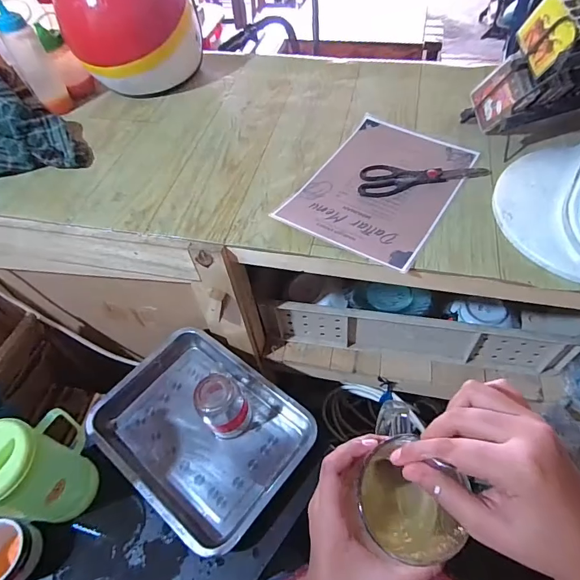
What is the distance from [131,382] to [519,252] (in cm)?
68.8

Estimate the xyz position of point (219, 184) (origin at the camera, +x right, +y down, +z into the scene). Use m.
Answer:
(-0.113, -0.172, 0.665)

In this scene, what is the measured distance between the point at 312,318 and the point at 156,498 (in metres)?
0.398

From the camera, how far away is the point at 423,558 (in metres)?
0.269

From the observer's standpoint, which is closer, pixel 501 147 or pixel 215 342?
pixel 501 147

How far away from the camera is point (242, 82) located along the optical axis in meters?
0.860

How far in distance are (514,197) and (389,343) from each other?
35.9cm

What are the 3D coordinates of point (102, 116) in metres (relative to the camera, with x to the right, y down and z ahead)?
(-0.369, -0.344, 0.829)

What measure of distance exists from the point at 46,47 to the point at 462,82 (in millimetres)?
814

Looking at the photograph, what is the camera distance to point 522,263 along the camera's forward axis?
514 mm

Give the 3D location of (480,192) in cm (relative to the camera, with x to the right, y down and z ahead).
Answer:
(29.0, -14.8, 60.0)

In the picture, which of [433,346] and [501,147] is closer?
[501,147]

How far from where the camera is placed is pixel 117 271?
0.705 metres

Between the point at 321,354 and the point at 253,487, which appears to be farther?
the point at 321,354

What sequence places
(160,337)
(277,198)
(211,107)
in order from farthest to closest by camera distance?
(160,337) → (211,107) → (277,198)

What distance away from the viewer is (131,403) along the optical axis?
2.532 feet

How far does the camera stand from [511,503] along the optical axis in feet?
0.710

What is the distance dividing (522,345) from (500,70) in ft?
1.530

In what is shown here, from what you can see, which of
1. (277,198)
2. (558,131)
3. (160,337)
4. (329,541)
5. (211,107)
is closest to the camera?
(329,541)

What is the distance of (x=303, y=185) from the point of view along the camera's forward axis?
64.7 centimetres

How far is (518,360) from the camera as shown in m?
0.746

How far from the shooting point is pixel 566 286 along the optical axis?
1.613 feet

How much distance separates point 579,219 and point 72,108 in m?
0.947
